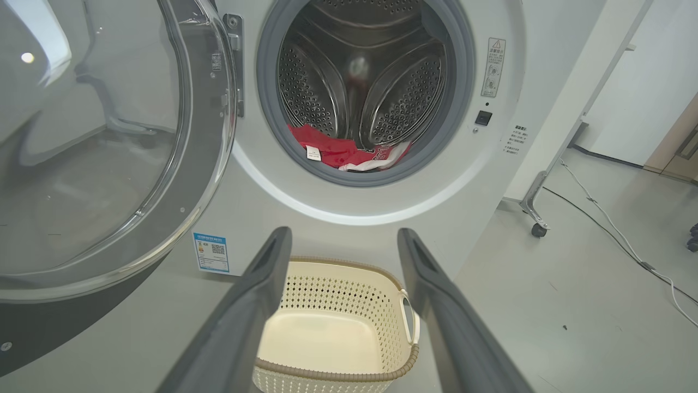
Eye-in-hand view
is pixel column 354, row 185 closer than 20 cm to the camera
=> No
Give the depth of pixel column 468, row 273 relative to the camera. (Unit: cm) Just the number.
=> 73.2
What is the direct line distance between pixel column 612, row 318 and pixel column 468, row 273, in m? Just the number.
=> 0.410
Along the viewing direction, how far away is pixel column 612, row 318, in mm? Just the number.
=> 699
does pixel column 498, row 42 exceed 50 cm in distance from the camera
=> No
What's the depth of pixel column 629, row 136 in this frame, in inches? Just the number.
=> 79.5
